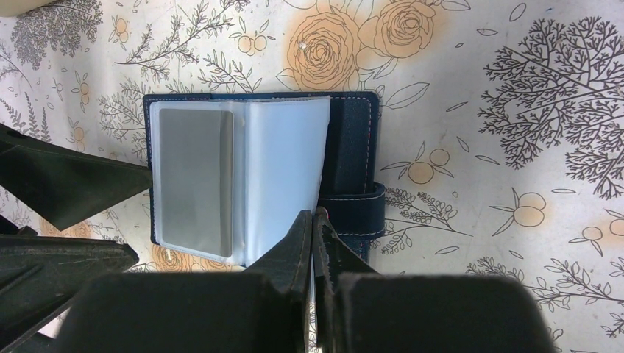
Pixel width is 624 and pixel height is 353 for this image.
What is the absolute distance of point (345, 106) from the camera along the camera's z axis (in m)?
0.16

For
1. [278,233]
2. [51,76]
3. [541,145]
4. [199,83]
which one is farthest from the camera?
[51,76]

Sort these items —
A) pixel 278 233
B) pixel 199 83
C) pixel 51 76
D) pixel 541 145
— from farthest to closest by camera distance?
pixel 51 76
pixel 199 83
pixel 278 233
pixel 541 145

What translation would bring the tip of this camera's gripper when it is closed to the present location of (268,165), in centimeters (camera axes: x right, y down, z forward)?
(-2.2, -2.6, 0.9)

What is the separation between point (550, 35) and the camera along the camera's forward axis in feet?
0.40

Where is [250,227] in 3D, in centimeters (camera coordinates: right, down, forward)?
(-3.5, 2.6, 17.2)

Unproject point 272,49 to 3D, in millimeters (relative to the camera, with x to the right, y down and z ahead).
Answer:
(-23, -71, 172)

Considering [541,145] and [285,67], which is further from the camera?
[285,67]

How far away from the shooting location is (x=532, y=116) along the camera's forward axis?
12.9 centimetres

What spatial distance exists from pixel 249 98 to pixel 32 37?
22.0 centimetres

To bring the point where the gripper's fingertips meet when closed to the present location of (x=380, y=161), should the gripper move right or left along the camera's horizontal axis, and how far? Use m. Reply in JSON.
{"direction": "right", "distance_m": 0.033}

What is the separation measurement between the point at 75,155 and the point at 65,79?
0.323ft

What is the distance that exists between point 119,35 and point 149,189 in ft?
0.36

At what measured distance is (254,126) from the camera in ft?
0.52

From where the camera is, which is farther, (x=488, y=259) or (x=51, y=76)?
(x=51, y=76)

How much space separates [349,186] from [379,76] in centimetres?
5.5

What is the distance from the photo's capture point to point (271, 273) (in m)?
0.08

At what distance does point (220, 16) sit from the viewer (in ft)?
0.60

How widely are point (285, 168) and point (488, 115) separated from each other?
94mm

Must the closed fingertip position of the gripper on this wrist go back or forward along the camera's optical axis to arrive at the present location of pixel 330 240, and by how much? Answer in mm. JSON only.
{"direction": "back", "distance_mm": 43}

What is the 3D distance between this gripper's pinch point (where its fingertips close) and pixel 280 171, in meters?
0.03

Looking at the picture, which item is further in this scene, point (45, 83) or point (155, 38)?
point (45, 83)

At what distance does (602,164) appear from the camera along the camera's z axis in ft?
0.40

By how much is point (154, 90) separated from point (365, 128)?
0.483 ft

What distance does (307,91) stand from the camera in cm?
16.7

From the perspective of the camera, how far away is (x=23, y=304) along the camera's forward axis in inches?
5.55

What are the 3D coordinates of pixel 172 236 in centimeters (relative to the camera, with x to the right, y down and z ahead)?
(-9.2, 3.6, 20.4)
